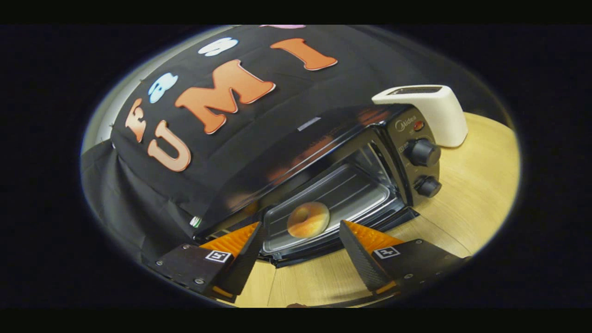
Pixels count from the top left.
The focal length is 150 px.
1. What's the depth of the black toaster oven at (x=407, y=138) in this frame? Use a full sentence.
The black toaster oven at (x=407, y=138) lies at roughly 108 millimetres from the camera.
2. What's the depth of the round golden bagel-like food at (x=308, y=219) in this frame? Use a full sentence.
The round golden bagel-like food at (x=308, y=219) lies at roughly 214 millimetres from the camera.
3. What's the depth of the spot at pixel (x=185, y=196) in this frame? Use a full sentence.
The spot at pixel (x=185, y=196) lies at roughly 625 millimetres from the camera.
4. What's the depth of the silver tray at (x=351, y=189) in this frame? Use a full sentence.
The silver tray at (x=351, y=189) lies at roughly 232 millimetres from the camera.
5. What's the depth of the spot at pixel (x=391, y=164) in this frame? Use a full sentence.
The spot at pixel (x=391, y=164) lies at roughly 129 millimetres from the camera.
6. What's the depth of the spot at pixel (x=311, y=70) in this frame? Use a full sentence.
The spot at pixel (x=311, y=70) lies at roughly 387 millimetres from the camera.
